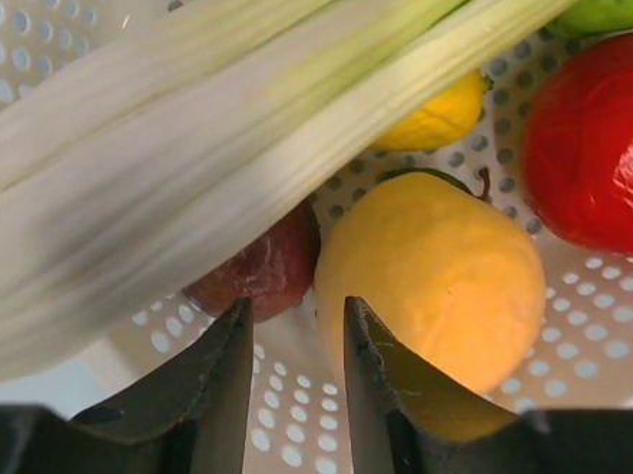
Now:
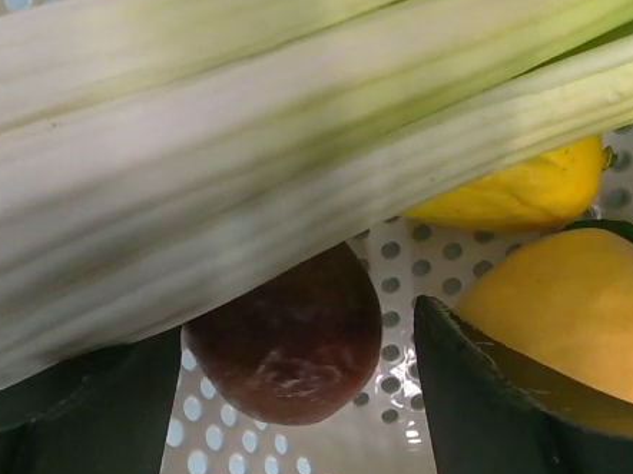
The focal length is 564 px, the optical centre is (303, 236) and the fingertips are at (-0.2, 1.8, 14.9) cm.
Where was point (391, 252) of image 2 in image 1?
[334, 185]
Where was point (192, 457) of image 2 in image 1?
[155, 335]
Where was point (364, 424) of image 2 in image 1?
[305, 322]
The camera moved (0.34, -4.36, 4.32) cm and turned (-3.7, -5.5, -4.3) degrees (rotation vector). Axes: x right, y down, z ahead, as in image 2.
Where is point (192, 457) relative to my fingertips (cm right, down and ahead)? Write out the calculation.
In image 1: (155, 335)
Lens distortion: small
Without the rotation = (155, 335) rotated by (3.7, 5.5, 4.3) degrees = (207, 287)
Parallax in y = 287 − 457 = -170 px
Pixels from centre = 287 − 236 = 51 px
Depth = (focal length × move down − pixels from centre × move ahead) / parallax = (564 × (-4.36) − 51 × 4.32) / (-170) = (-2459.04 − 220.32) / (-170) = -2679.36 / (-170) = 15.8 cm
Right of the camera = (x − centre x) × depth / focal length = (192 − 303) × 15.8 / 564 = -3.1 cm
Down from the camera = (y − centre y) × depth / focal length = (457 − 236) × 15.8 / 564 = 6.2 cm
From the fingertips = (right, down, depth) − fingertips = (-3.1, 6.2, 15.8) − (-0.2, 1.8, 14.9) = (-2.9, 4.4, 0.9) cm
If I closed now, would that point be between the fingertips? no
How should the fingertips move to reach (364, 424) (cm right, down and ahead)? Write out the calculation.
In image 1: (305, 322)
Lens distortion: small
Without the rotation = (305, 322) rotated by (3.7, 5.5, 4.3) degrees = (354, 287)
Parallax in y = 287 − 424 = -137 px
Pixels from centre = 287 − 236 = 51 px
Depth = (focal length × move down − pixels from centre × move ahead) / parallax = (564 × (-4.36) − 51 × 4.32) / (-137) = (-2459.04 − 220.32) / (-137) = -2679.36 / (-137) = 19.6 cm
Right of the camera = (x − centre x) × depth / focal length = (364 − 303) × 19.6 / 564 = 2.1 cm
Down from the camera = (y − centre y) × depth / focal length = (424 − 236) × 19.6 / 564 = 6.5 cm
From the fingertips = (right, down, depth) − fingertips = (2.1, 6.5, 19.6) − (-0.2, 1.8, 14.9) = (2.3, 4.7, 4.7) cm
If I closed now, would that point be between the fingertips? no
